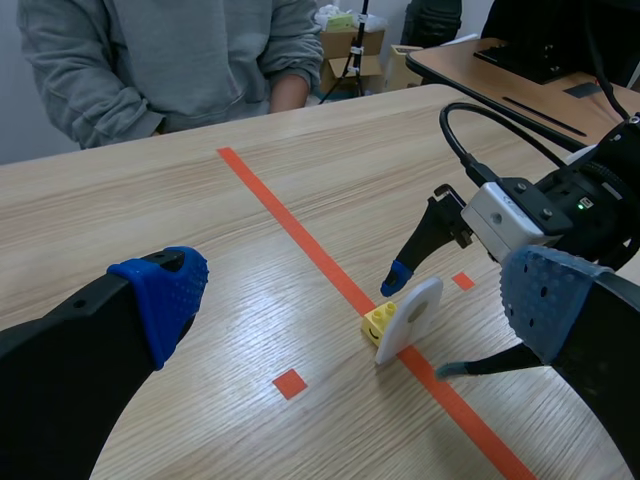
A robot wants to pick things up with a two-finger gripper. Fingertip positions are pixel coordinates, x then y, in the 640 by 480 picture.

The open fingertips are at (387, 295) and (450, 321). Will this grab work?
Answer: Yes

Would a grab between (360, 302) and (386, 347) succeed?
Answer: No

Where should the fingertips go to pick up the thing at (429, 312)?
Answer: [[393, 294], [432, 330]]

